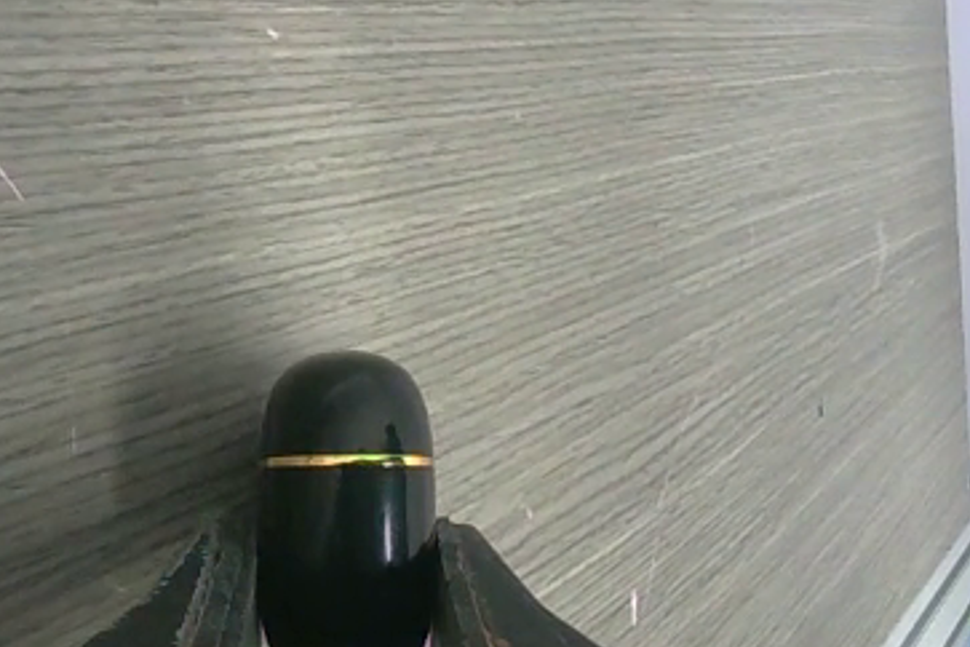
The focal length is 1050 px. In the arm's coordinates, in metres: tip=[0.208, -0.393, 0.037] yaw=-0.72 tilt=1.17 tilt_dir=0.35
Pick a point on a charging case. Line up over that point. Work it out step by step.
Charging case: at (346, 445)
Where the gripper would land: (242, 545)
Error right in the picture ≈ -0.015 m (measured in the arm's xy plane; from this camera angle, the point appears right of the landing spot)
Error up in the picture ≈ 0.014 m
Picture right, in the arm's axes = (cos(yaw), sin(yaw)) = (cos(-0.72), sin(-0.72)) = (0.752, -0.659)
Picture up, in the arm's axes = (-sin(yaw), cos(yaw)) = (0.659, 0.752)
Move = error right × picture right + error up × picture up = -0.015 × (0.752, -0.659) + 0.014 × (0.659, 0.752) = (-0.002, 0.020) m
Goal = tip + move = (0.208, -0.393) + (-0.002, 0.020) = (0.206, -0.373) m
Distance to move = √((-0.002)² + 0.020²) = 0.02010 m
Lined up already (within 0.02 m)? 0.02010 ≥ 0.02, so no
